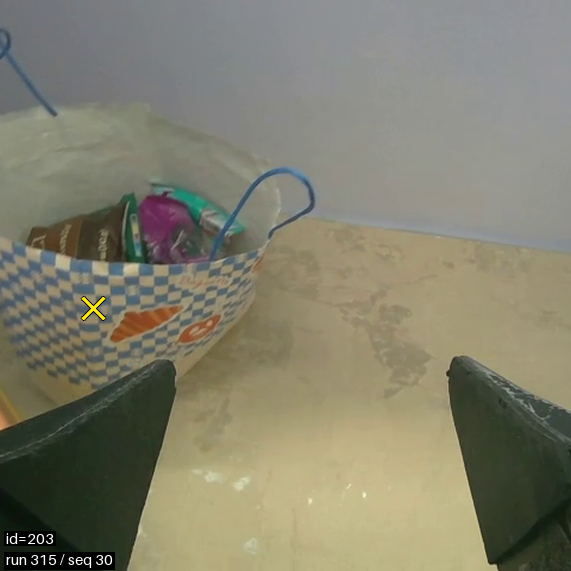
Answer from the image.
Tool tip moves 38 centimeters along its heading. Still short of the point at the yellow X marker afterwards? No
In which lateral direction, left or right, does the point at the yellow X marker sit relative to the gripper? Left
